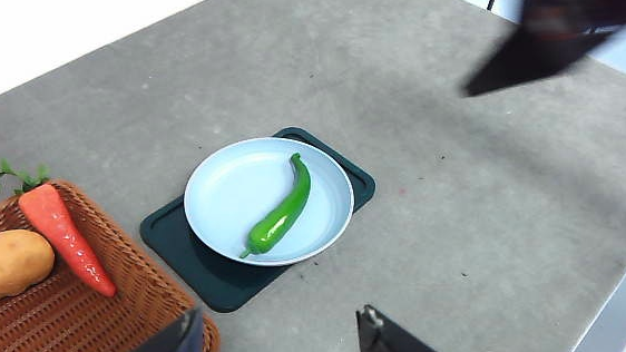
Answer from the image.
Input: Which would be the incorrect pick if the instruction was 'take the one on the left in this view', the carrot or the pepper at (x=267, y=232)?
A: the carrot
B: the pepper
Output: B
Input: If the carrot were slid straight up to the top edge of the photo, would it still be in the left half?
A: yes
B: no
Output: A
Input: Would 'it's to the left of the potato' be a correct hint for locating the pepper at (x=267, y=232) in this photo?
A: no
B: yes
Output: A
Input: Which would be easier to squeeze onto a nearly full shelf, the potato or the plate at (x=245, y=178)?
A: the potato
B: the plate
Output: A
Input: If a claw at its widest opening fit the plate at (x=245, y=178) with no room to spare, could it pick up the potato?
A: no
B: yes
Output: B
